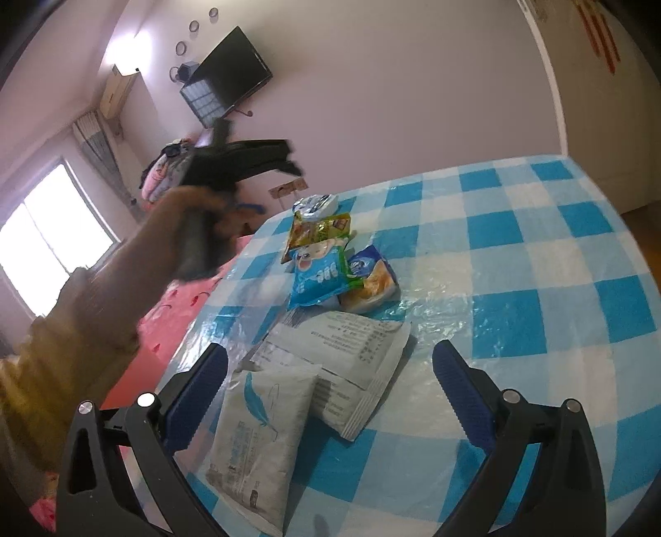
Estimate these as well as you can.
distance camera the yellow-green packet at (318, 231) Answer: approximately 31.5 cm
Depth of the blue-orange packet at (372, 277) minus depth of the white printed packet at (343, 351)? Answer: approximately 5.5 cm
Find which of the point at (123, 241) and the blue snack bag at (322, 277) lies farther from the camera. Answer: the point at (123, 241)
The blue-checked table at (537, 256) to the blue feather at (255, 401), how far? Answer: approximately 26.0 cm
